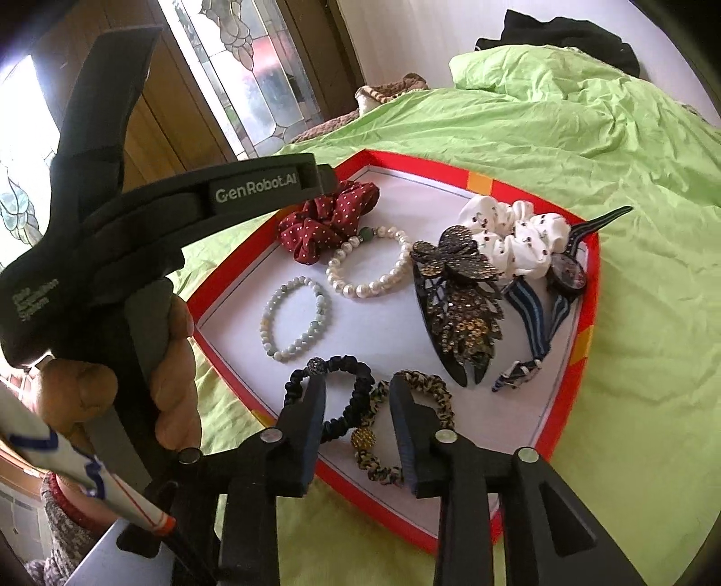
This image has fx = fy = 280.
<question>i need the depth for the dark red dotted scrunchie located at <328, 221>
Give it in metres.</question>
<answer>0.219 m.</answer>
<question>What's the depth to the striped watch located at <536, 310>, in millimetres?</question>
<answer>That's 149 mm.</answer>
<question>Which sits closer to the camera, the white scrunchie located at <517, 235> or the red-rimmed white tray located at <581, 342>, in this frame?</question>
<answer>The nearer one is the red-rimmed white tray.</answer>
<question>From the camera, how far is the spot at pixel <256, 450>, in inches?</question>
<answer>The camera is 2.7 in from the spot at pixel <256, 450>.</answer>
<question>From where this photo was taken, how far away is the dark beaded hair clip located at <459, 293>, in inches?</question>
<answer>5.3 in or so.</answer>
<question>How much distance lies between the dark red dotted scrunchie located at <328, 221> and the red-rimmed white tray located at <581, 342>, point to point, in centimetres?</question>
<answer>Estimated: 20.7 cm.</answer>
